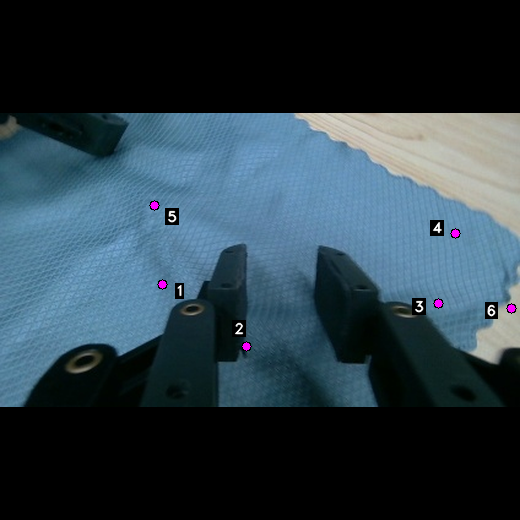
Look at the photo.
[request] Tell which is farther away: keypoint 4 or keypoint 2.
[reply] Keypoint 4 is more distant.
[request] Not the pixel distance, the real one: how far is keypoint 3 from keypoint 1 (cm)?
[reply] Roughly 11.7cm in a straight line.
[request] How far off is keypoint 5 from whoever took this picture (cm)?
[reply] I'd estimate 13.0cm.
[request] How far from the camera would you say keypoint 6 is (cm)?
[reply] About 11.3cm from the camera.
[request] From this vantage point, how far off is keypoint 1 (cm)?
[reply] 11.3cm.
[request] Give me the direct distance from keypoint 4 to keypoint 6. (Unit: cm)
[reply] roughly 3.9cm
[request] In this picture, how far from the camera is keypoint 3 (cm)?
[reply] Roughly 11.2cm from the viewpoint.
